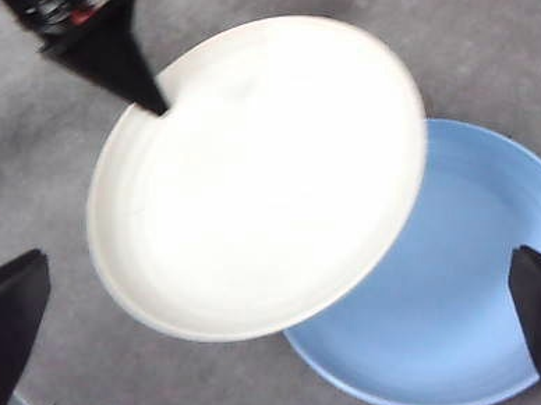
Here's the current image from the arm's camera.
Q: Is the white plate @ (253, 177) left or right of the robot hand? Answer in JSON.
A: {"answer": "left"}
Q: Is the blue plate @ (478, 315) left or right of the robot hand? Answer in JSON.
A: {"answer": "right"}
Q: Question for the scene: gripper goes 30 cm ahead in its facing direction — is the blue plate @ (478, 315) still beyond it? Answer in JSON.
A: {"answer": false}
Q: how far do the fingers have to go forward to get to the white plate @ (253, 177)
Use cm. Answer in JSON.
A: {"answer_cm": 21.4}
